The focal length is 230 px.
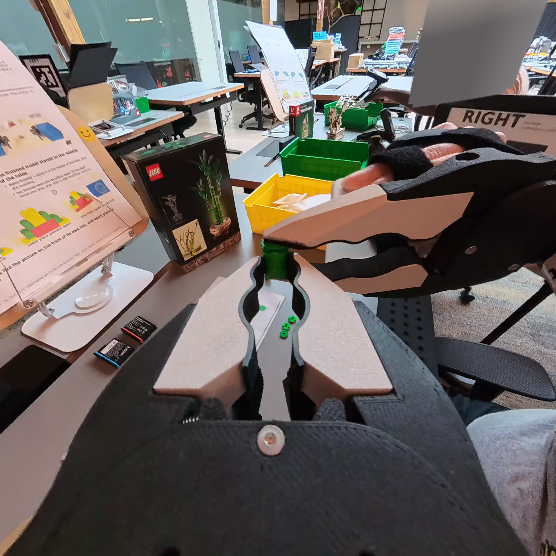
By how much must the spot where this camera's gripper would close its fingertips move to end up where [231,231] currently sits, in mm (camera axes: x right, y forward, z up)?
(-125, 477, 110)

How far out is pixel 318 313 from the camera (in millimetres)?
89

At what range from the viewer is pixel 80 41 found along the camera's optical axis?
2.128 m

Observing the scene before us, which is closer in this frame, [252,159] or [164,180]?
[164,180]

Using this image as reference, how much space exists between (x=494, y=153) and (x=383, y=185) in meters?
0.047

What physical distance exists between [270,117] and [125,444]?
5523mm

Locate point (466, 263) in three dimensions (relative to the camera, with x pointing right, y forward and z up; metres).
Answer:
(0.112, 0.139, 0.009)

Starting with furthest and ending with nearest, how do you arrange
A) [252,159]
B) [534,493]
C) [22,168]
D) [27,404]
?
1. [252,159]
2. [27,404]
3. [22,168]
4. [534,493]

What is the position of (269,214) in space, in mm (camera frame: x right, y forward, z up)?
(-22, 611, 167)

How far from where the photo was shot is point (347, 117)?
1329 millimetres

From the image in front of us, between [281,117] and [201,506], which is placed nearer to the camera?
[201,506]

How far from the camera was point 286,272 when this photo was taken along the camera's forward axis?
0.139 meters

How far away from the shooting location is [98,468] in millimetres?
49

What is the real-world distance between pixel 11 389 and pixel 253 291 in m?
0.539

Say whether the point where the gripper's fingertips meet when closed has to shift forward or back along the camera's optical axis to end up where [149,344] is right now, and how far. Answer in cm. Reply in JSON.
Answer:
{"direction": "back", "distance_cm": 7.5}

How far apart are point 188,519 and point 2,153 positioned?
51.5cm

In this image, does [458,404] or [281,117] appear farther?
[281,117]

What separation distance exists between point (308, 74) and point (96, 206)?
4790 mm

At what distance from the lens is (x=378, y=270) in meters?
0.147

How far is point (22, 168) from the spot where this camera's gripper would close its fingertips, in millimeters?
445

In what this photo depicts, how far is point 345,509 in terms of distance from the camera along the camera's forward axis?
0.135ft

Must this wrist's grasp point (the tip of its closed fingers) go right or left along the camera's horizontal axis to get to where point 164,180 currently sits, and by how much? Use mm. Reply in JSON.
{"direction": "left", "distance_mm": 214}

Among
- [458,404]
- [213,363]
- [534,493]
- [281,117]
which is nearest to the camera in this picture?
[213,363]

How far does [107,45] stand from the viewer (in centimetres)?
130.0

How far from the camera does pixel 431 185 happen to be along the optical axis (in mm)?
103

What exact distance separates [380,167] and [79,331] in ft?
1.916

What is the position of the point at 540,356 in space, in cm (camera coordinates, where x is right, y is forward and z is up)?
(126.4, 112.3, -38.0)
